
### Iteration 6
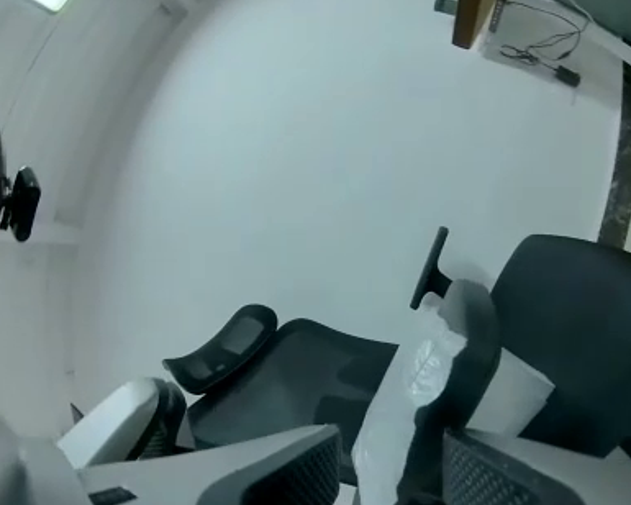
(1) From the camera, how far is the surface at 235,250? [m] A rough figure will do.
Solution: 0.96 m
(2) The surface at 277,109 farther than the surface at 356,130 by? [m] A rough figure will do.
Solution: 0.13 m

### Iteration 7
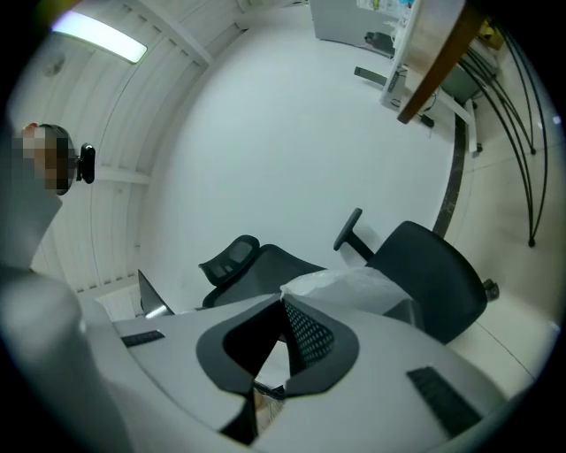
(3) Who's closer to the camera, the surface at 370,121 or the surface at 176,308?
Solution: The surface at 370,121
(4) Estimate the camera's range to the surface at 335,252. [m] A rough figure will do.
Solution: 0.72 m
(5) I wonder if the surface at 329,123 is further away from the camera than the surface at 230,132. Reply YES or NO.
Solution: NO
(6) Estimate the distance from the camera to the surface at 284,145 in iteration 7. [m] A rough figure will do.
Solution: 0.74 m
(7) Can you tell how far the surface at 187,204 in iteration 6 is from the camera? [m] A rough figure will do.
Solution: 1.08 m

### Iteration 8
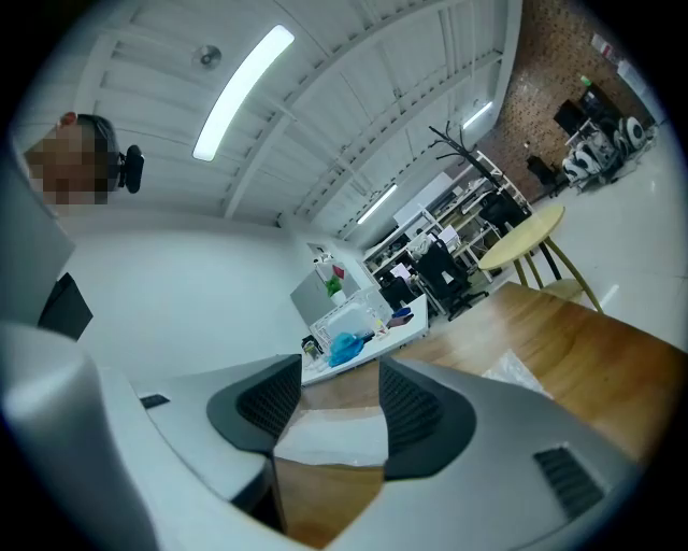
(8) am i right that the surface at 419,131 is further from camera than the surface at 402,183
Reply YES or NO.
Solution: NO
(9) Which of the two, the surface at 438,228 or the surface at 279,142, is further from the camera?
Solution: The surface at 438,228
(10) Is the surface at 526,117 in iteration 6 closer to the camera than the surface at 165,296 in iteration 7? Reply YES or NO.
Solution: YES
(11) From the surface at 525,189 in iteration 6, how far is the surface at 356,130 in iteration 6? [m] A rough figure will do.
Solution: 0.59 m
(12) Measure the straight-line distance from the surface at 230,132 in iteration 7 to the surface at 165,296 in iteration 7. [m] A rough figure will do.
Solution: 2.02 m
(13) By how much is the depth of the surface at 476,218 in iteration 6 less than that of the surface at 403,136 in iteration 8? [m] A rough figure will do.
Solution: 1.48 m
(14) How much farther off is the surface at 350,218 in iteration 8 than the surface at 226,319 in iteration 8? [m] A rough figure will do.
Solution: 2.63 m
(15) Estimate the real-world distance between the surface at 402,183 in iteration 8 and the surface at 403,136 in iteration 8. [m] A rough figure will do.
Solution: 1.04 m
